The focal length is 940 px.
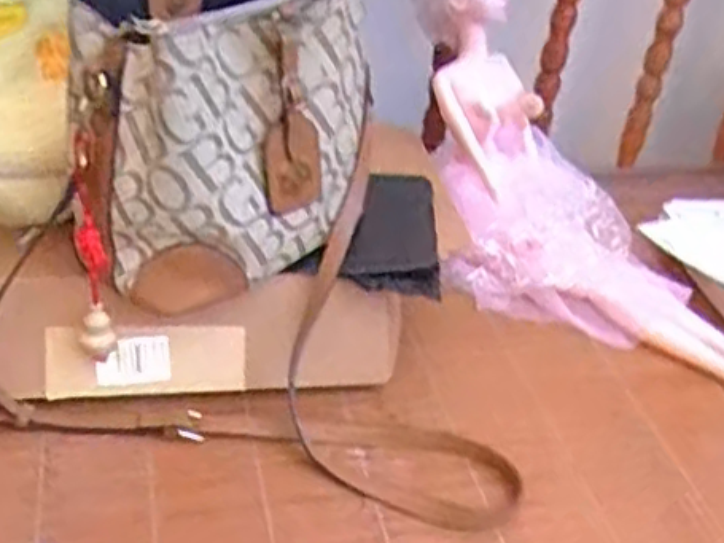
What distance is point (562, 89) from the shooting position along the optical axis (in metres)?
0.974

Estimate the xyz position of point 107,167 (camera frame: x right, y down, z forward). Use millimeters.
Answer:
(-162, -65, 586)

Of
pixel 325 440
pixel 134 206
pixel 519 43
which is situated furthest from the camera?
pixel 519 43

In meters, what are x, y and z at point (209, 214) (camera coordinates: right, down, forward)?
(-0.098, -0.036, 0.591)

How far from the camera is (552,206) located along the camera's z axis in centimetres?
85.7

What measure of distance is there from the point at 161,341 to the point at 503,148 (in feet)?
1.232

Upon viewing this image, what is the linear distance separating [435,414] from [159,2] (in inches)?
13.81

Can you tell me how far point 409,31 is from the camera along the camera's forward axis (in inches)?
40.09

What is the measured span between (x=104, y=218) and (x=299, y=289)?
0.477 feet

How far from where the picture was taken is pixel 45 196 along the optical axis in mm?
652

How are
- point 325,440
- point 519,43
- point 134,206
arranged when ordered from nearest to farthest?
point 134,206, point 325,440, point 519,43

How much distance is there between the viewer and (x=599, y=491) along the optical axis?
0.643 m

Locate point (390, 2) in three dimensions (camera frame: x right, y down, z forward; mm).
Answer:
(27, -274, 980)

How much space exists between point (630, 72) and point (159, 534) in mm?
679

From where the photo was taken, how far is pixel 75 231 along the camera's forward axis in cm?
60.9

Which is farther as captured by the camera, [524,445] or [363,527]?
[524,445]

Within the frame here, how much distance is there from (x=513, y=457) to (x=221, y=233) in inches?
10.09

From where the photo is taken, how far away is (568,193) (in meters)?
0.885

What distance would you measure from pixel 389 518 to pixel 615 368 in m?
0.256

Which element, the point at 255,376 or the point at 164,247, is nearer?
the point at 164,247

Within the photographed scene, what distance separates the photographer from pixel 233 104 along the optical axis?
0.579m

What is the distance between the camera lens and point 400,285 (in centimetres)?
67.6
